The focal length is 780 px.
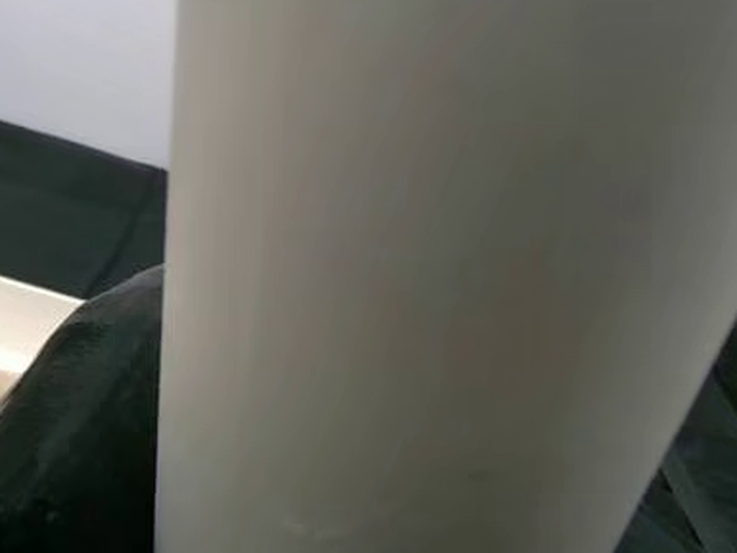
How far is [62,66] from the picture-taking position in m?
0.441

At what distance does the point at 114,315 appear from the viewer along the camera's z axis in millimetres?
73

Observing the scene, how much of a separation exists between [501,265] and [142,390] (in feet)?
0.111

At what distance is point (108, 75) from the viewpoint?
44.3 centimetres

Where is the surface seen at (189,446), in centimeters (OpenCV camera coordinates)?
(-1.4, 1.3, 6.4)

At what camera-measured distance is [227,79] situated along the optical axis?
0.173 feet

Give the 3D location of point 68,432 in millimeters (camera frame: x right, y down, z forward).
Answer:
(-23, 12, 63)

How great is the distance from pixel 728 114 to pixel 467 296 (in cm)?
2.0

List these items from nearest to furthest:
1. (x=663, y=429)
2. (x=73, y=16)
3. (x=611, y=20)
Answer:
(x=611, y=20) → (x=663, y=429) → (x=73, y=16)

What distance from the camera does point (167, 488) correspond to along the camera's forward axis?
0.219 ft

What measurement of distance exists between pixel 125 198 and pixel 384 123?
44.0 cm

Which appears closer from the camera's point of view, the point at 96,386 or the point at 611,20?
the point at 611,20

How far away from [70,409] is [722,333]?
2.03 inches

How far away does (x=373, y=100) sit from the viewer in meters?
0.047

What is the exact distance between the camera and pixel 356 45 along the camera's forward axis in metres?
0.046

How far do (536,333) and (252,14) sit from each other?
2.8 cm

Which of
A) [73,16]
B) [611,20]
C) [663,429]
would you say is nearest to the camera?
[611,20]

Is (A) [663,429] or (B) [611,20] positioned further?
(A) [663,429]

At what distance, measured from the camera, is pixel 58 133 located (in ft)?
1.495

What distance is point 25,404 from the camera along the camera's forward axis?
65 millimetres

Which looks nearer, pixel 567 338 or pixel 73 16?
pixel 567 338

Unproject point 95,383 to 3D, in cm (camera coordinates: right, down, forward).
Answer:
(-2.2, 0.9, 6.6)
